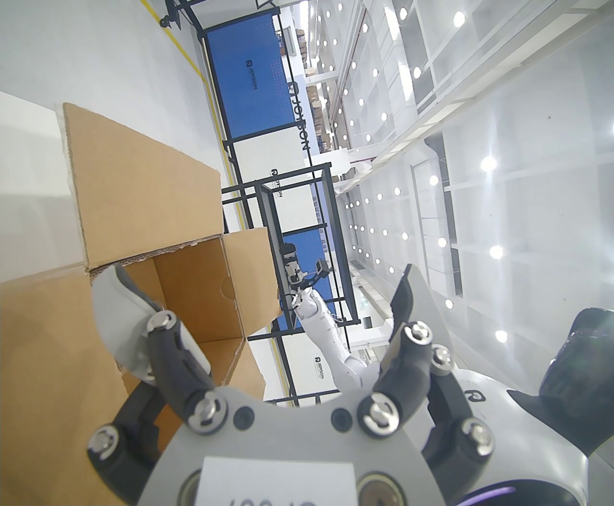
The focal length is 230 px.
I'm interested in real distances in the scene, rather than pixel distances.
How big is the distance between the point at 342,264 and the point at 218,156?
2348 millimetres

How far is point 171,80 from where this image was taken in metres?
1.945

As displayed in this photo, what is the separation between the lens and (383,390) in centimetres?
6.5

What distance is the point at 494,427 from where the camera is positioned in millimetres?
343

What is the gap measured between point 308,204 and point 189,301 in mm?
2724

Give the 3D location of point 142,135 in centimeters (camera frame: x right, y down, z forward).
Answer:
(-14.5, -11.7, 21.3)

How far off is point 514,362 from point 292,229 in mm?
4372

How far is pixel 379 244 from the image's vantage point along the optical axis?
6.702m

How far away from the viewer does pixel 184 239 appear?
0.291m

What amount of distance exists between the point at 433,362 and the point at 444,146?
17.848ft

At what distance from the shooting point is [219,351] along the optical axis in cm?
44.7

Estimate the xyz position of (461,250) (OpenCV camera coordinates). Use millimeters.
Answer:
(3229, -121, 4317)

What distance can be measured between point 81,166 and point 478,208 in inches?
196.25

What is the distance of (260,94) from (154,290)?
3.224m

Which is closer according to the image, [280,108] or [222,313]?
[222,313]

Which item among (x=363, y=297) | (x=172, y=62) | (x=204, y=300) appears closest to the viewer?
(x=204, y=300)

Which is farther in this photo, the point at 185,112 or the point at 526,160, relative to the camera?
the point at 526,160

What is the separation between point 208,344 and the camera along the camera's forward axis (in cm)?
48.0

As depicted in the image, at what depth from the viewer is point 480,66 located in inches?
113.85

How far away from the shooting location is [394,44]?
3850 mm

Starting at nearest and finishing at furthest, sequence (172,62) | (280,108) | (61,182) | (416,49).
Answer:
1. (61,182)
2. (172,62)
3. (280,108)
4. (416,49)

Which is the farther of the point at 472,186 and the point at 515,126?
the point at 472,186

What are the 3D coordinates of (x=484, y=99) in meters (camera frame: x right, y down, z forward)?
(2.965, -2.439, 3.308)
